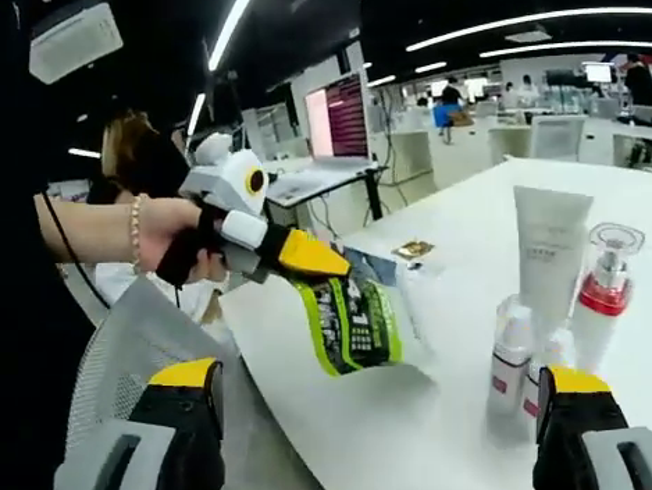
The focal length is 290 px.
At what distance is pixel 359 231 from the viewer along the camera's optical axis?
2.282ft

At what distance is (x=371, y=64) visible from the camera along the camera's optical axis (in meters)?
4.771

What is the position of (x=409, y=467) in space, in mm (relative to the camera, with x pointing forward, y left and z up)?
(184, -60, -186)

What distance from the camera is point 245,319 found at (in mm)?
471

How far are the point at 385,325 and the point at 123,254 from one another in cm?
24.3

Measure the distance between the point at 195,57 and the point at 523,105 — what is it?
5.265 meters

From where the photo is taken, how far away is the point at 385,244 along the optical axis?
59.1 cm

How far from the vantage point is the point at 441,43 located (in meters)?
4.249

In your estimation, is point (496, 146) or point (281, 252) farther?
point (496, 146)

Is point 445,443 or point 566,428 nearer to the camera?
point 566,428

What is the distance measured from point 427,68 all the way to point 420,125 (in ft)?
8.455

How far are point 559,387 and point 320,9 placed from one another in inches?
30.08

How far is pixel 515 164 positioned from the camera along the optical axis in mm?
909

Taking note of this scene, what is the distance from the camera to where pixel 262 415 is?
11.42 inches

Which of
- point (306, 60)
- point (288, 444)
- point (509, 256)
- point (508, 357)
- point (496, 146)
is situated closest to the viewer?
point (508, 357)

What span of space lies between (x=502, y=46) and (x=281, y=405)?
238.24 inches

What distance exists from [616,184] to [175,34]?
3.856m

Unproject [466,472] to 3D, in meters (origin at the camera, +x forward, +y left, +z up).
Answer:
(0.160, -0.101, -0.184)

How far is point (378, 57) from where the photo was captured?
15.482 feet

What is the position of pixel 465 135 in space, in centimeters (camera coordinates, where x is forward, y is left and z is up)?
(245.2, -131.9, 105.7)

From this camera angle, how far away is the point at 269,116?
4682mm

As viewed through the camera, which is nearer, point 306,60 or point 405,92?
point 306,60

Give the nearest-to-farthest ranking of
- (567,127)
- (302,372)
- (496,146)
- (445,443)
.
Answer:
(445,443), (302,372), (567,127), (496,146)
